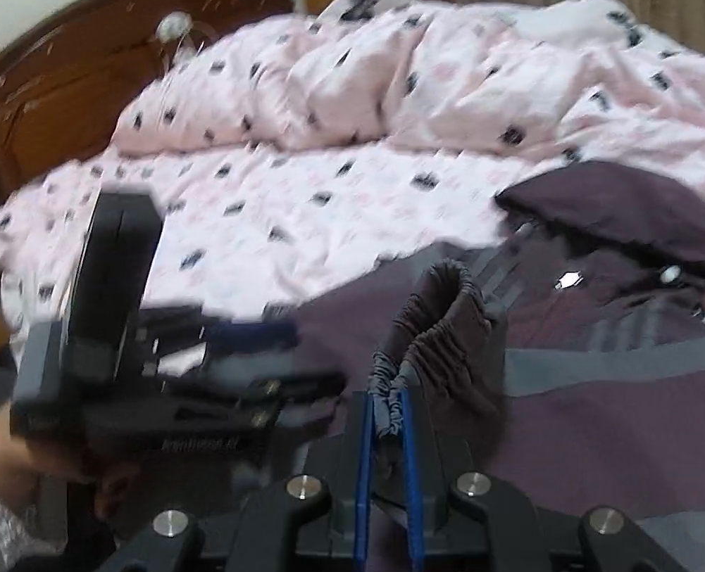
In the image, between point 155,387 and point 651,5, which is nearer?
point 155,387

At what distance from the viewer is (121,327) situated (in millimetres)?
155

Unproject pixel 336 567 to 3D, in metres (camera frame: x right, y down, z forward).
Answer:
(-0.004, 0.049, 0.065)

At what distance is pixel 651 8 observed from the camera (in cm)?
126.5

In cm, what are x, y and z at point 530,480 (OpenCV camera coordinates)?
(9.1, 10.1, 19.4)

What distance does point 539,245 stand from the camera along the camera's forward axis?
33.5cm

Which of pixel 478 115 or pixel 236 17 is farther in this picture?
pixel 236 17

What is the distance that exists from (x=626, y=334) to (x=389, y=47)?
0.508 meters

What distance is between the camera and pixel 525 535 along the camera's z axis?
0.197 ft

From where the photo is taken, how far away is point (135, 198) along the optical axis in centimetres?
16.4

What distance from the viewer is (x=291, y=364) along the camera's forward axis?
27.9 centimetres

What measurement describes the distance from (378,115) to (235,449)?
0.572m

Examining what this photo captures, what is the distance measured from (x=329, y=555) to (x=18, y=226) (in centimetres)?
85.5

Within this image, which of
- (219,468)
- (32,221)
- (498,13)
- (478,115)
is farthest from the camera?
(498,13)

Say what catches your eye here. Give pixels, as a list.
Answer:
- sleeve cuff (432, 309)

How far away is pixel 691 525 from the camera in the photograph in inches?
5.52

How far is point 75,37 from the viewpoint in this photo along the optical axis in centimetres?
108.1

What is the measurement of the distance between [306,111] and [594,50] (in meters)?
0.462
